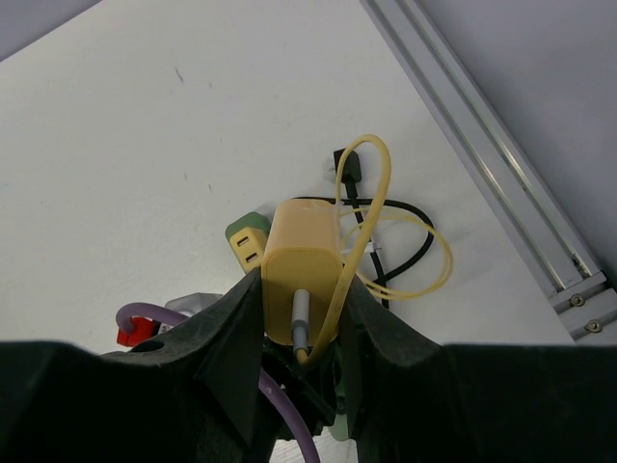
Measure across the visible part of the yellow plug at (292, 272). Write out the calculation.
Real size ≈ 2.6 cm
Edge pixels: (261, 272), (340, 272)
Size in pixels = 340 - 261 = 79 px
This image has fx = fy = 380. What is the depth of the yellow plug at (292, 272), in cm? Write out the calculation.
Distance from the camera = focal length * real size / size in pixels = 380 * 2.6 / 79 = 12.5 cm
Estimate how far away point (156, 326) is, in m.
0.259
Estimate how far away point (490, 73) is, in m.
0.432
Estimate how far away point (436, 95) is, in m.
0.440
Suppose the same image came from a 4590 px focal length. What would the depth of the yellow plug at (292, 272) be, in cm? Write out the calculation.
Distance from the camera = focal length * real size / size in pixels = 4590 * 2.6 / 79 = 151.1 cm
